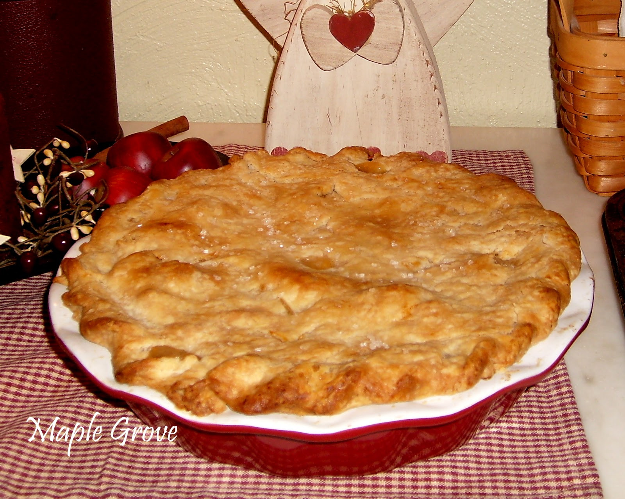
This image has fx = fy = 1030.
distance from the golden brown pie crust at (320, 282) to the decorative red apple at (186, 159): 23.0cm
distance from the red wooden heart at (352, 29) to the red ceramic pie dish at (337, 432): 31.0cm
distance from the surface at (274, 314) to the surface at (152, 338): 5.9cm
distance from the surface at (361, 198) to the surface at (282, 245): 6.4cm
